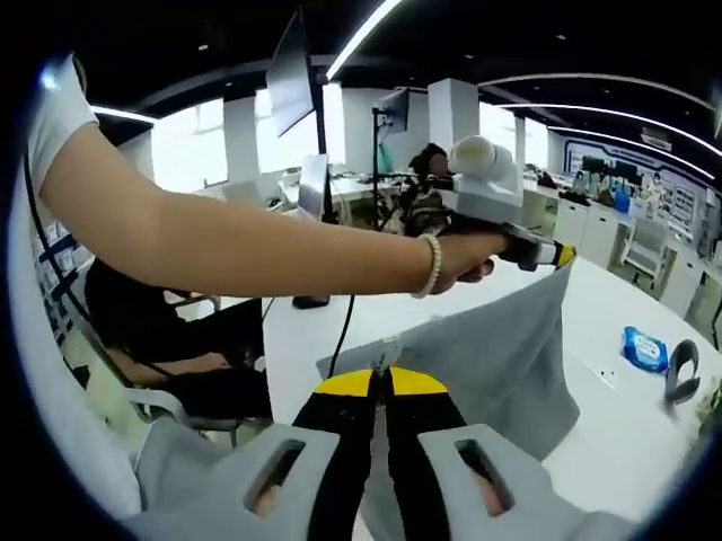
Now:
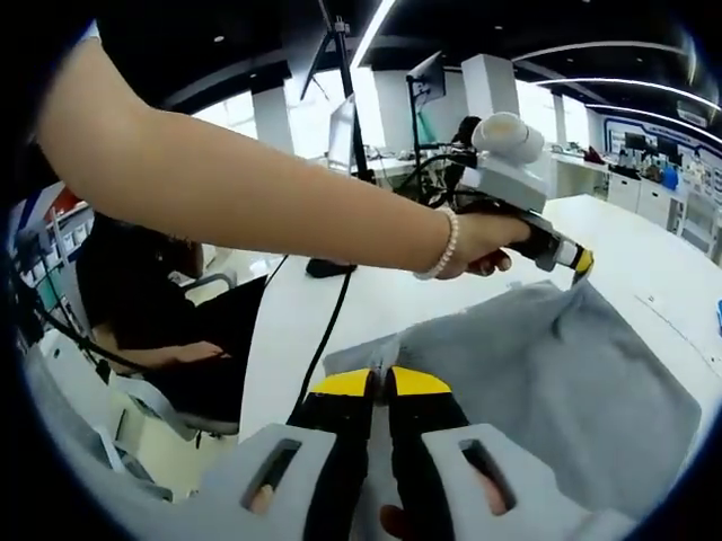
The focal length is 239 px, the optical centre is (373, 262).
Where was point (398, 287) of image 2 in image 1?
[359, 317]
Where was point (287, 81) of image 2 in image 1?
[259, 92]
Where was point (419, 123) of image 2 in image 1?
[379, 153]
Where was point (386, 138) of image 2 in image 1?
[347, 156]
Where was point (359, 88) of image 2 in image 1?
[327, 105]
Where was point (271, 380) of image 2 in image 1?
[287, 377]
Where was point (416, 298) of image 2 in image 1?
[370, 325]
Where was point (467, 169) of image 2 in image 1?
moved
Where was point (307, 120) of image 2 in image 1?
[274, 132]
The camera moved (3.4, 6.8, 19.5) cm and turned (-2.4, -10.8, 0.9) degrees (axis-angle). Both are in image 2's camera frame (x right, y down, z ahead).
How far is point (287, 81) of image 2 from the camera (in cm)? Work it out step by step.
Same point in image 1: (259, 92)
Lens distortion: too large to triangulate
Depth ≈ 358.9 cm
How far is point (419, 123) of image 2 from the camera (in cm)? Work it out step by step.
Same point in image 1: (379, 153)
Lens distortion: too large to triangulate
Depth ≈ 159.8 cm
